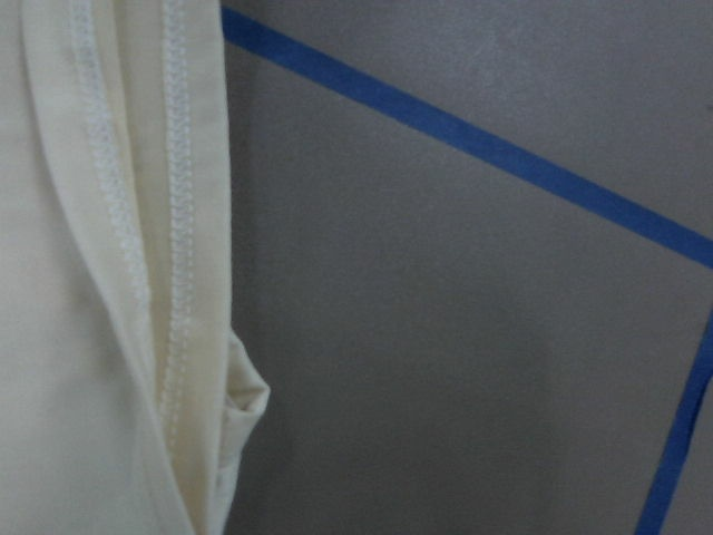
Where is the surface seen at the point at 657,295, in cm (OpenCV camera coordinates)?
(11.2, 1.1, 19.2)

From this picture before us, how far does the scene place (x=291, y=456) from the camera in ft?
0.548

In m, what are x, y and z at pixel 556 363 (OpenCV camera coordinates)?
(0.071, 0.035, 0.184)

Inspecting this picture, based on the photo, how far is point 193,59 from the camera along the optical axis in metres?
0.159

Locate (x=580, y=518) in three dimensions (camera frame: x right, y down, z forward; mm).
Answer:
(80, 90, 183)

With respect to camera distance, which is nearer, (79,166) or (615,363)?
(79,166)

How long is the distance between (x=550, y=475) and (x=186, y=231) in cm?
15.0

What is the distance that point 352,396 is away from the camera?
0.171 m

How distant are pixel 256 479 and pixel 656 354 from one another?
150 mm

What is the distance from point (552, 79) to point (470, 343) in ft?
0.330

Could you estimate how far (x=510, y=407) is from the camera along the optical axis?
0.592 feet

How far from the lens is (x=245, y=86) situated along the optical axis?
16.8 centimetres

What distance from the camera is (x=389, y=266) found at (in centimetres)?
17.5

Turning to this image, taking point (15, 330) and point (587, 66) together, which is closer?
point (15, 330)

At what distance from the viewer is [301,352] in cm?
16.9

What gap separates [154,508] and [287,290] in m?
0.077

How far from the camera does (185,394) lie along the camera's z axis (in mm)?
159

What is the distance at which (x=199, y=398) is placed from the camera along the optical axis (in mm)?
160

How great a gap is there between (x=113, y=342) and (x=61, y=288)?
23 mm

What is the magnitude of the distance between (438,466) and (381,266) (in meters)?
0.071
